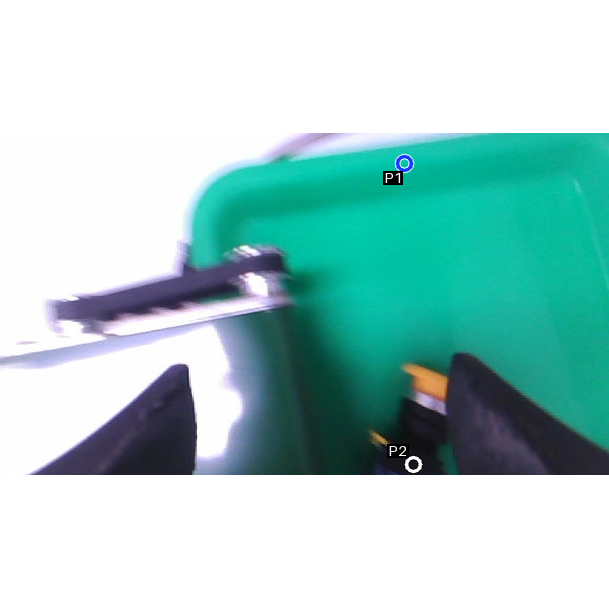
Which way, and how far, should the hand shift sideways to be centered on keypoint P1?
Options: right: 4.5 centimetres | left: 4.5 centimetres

right: 4.5 centimetres

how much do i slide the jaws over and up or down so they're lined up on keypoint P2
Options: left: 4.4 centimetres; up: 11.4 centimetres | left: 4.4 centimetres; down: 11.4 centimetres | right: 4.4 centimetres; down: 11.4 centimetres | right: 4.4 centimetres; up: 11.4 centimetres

right: 4.4 centimetres; down: 11.4 centimetres

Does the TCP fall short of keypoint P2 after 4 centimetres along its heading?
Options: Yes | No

Yes

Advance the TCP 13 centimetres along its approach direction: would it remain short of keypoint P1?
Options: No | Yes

Yes

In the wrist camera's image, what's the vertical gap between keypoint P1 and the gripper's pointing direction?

Up: 1.8 centimetres.

